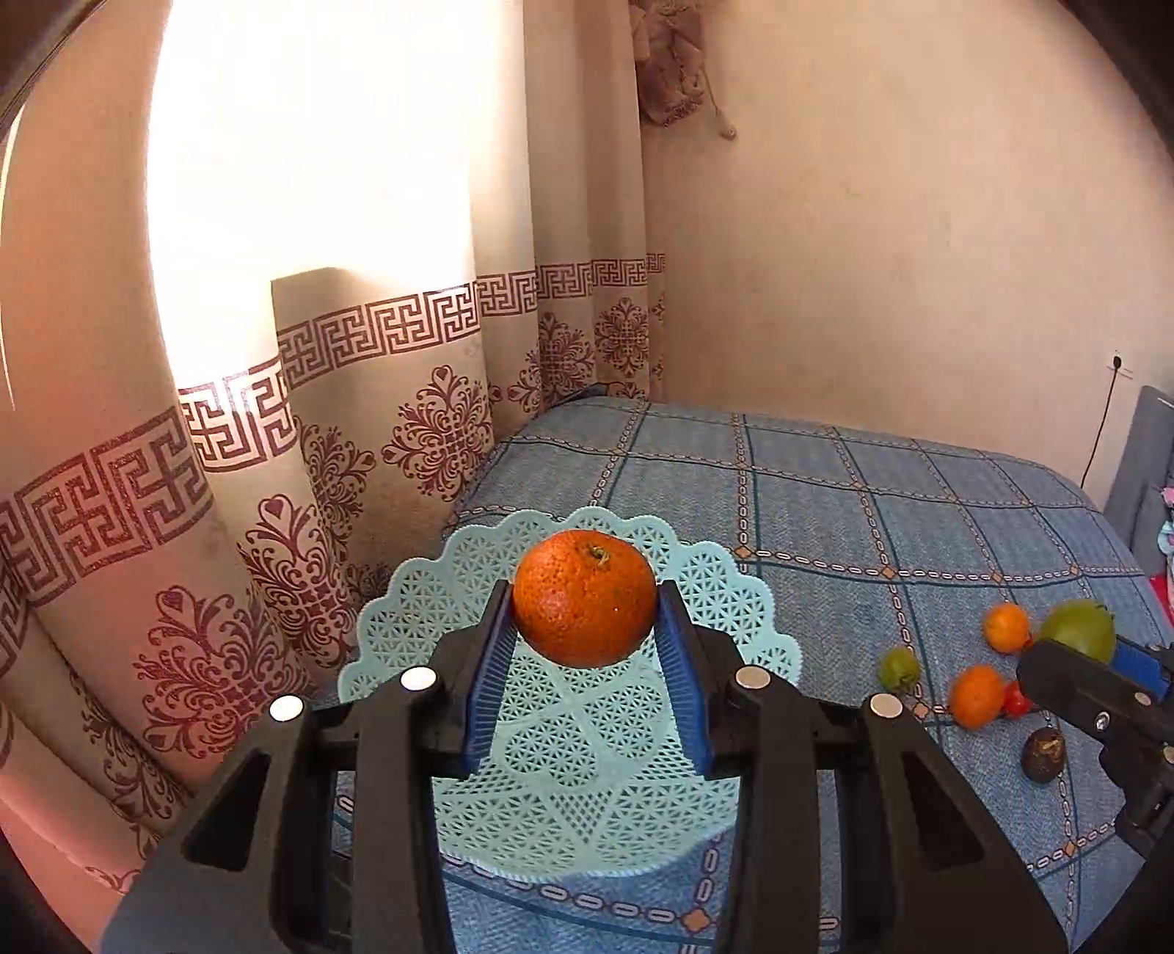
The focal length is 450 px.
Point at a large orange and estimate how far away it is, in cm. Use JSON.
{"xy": [585, 588], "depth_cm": 10.5}
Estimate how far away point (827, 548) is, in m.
0.33
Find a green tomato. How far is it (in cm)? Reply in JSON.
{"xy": [899, 671], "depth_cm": 20.3}
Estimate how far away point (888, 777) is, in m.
0.05
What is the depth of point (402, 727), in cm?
6.5
